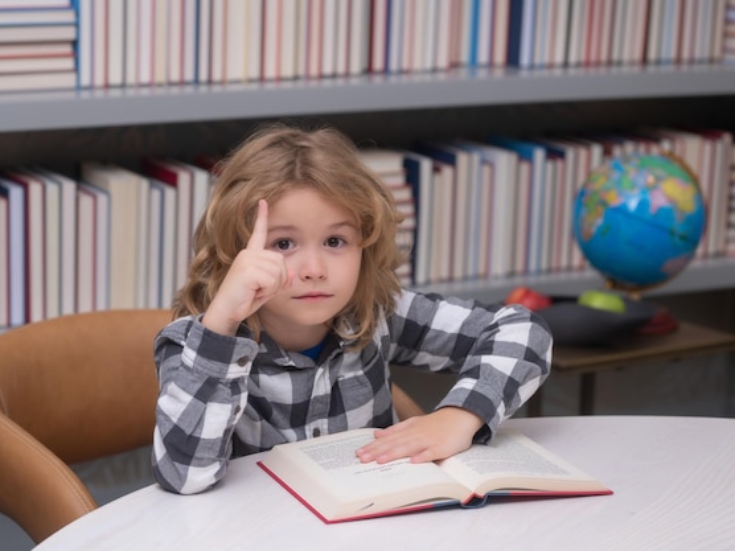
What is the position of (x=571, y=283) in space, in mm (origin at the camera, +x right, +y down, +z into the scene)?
(413, 16, 2592)

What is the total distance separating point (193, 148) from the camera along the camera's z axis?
2.56 metres

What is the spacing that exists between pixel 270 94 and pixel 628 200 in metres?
0.66

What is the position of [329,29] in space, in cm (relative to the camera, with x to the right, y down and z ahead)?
(-7, -45, 235)

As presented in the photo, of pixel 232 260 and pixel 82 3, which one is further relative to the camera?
pixel 82 3

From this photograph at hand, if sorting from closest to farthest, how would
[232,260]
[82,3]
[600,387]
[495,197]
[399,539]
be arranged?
[399,539]
[232,260]
[82,3]
[495,197]
[600,387]

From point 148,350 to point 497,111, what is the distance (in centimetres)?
133

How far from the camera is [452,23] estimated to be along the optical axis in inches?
98.2

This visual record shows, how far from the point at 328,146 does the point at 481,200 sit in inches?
44.4

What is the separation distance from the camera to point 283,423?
1.48 m

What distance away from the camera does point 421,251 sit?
2.51m

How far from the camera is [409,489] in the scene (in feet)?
3.95

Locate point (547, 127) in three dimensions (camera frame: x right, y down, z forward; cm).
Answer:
(41, -34, 291)

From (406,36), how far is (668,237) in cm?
62

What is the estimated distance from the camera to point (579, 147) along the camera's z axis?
264cm

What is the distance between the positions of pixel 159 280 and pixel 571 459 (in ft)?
3.65

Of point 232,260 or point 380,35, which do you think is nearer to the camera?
point 232,260

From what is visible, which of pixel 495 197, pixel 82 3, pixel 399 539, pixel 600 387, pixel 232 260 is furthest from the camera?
pixel 600 387

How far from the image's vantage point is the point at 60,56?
84.4 inches

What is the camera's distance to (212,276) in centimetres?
144

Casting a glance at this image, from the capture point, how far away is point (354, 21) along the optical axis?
2.37m

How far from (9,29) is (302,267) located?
986mm

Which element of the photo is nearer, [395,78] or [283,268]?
[283,268]
